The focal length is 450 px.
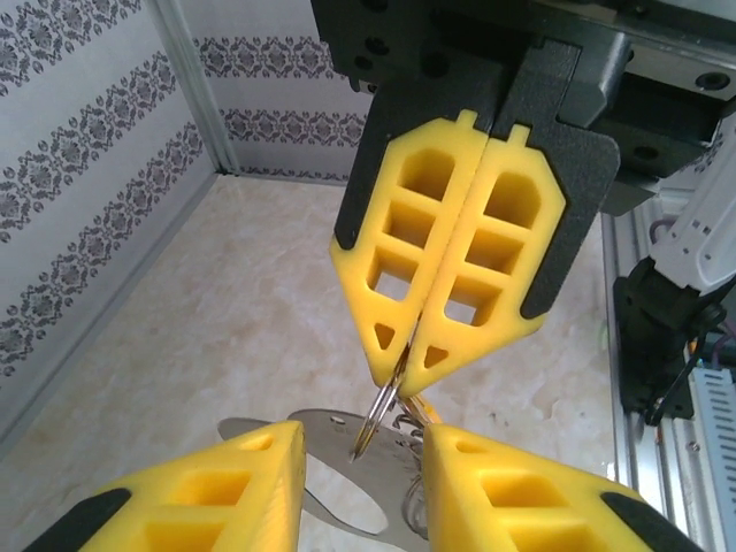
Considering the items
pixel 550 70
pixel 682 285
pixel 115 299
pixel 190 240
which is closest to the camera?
pixel 550 70

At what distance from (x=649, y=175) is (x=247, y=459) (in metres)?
0.130

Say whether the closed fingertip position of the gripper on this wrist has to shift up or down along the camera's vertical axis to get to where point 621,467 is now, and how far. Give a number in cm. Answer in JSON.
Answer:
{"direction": "down", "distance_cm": 16.4}

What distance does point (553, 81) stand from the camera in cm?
9.1

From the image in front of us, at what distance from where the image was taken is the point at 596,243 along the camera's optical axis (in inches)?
26.83

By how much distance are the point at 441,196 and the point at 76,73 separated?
28.51 inches

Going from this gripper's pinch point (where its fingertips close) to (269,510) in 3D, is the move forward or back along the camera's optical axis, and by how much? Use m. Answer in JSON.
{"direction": "back", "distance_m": 0.031}

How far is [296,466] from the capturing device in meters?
0.084

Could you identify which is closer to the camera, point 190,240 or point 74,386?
point 74,386

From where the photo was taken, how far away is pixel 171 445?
547 millimetres

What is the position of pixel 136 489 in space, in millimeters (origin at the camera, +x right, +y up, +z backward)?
(-33, -30, -65)

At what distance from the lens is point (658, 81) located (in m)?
0.103

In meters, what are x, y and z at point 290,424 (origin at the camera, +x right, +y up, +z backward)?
(-0.014, -0.028, -0.088)

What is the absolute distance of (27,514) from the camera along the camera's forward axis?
0.512 meters

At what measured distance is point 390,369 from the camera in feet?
0.352

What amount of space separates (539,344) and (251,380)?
1.240 feet

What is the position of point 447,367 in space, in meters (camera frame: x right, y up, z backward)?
(0.020, -0.020, -0.105)

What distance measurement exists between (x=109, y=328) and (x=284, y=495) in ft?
2.338

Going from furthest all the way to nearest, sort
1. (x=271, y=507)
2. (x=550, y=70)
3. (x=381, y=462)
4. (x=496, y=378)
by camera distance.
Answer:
1. (x=496, y=378)
2. (x=381, y=462)
3. (x=550, y=70)
4. (x=271, y=507)

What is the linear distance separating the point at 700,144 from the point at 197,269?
2.383 ft

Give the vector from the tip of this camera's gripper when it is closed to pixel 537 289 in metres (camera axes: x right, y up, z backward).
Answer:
(0.038, 0.032, -0.004)

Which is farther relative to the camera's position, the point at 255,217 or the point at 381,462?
the point at 255,217

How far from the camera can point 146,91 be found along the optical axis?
75.5 centimetres

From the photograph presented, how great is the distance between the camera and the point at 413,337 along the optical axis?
10.6cm

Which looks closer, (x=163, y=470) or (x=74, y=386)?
(x=163, y=470)

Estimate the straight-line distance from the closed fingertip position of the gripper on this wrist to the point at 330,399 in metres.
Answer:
0.485

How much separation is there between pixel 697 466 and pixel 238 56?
0.873 m
